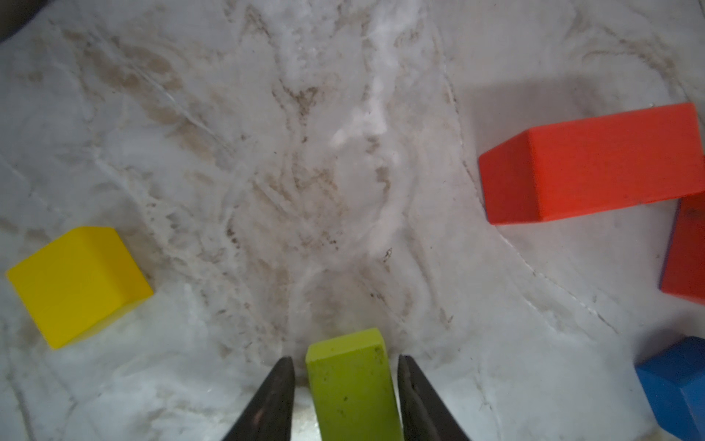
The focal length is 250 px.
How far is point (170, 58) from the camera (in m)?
0.103
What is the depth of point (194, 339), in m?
0.102
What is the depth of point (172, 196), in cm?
10.2
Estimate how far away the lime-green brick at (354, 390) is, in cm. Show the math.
Physical size ≈ 2.6 cm
Edge pixels: (313, 399), (392, 383)
Size in pixels = √((392 - 313)² + (399 - 383)²) = 81 px
Distance = focal length × physical size / size in pixels = 250 × 2.6 / 81 = 8.0 cm
